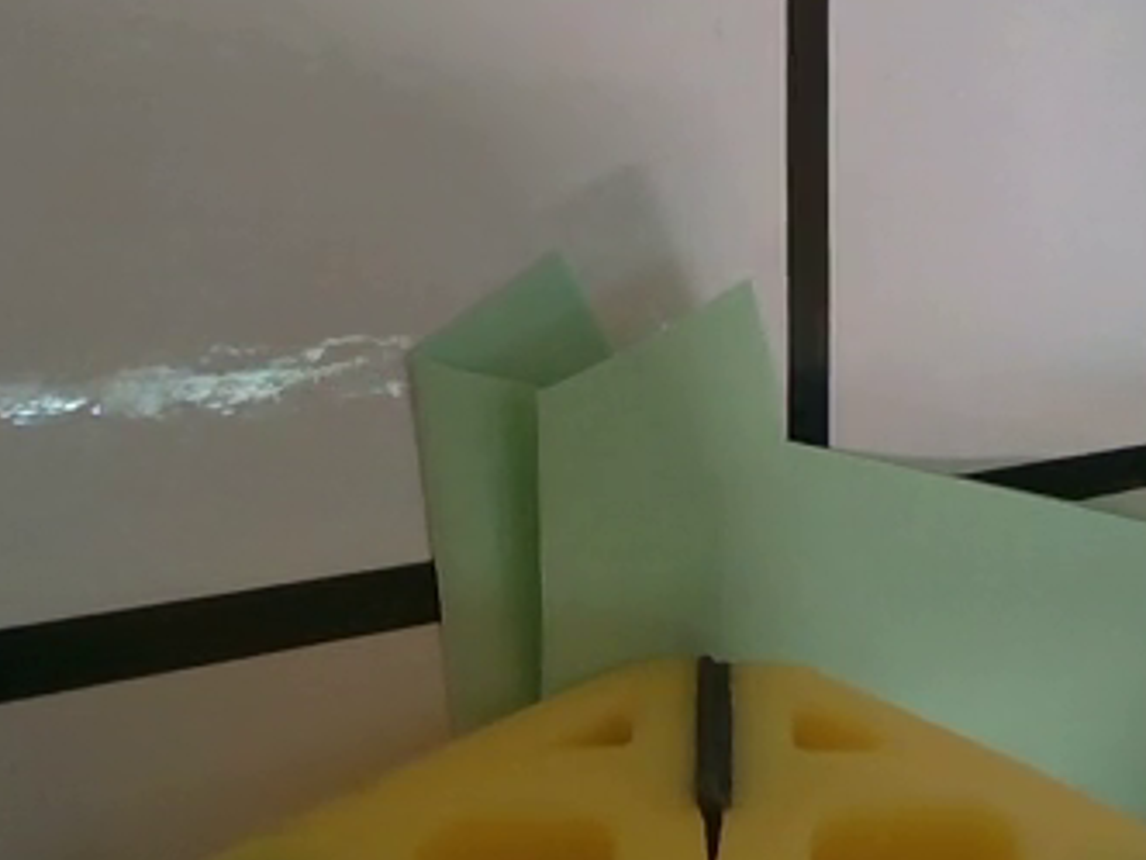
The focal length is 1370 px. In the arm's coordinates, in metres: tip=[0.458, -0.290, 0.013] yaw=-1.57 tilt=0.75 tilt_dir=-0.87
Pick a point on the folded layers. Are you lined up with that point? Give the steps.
Folded layers: pixel (878, 557)
Where the gripper would land if it went straight down: (686, 715)
Gap right in the picture ≈ 0.017 m
Gap up in the picture ≈ 0.009 m
Picture right, in the arm's axes = (cos(yaw), sin(yaw)) = (cos(-1.57), sin(-1.57)) = (0.001, -1.000)
Picture up, in the arm's axes = (-sin(yaw), cos(yaw)) = (1.000, 0.001)
Move = gap right × picture right + gap up × picture up = 0.017 × (0.001, -1.000) + 0.009 × (1.000, 0.001) = (0.009, -0.017) m
New position = tip + move = (0.458, -0.290) + (0.009, -0.017) = (0.467, -0.307) m
Length of the move = √(0.009² + (-0.017)²) = 0.019 m
Lined up (within 0.02 m)? 0.019 < 0.02, so yes
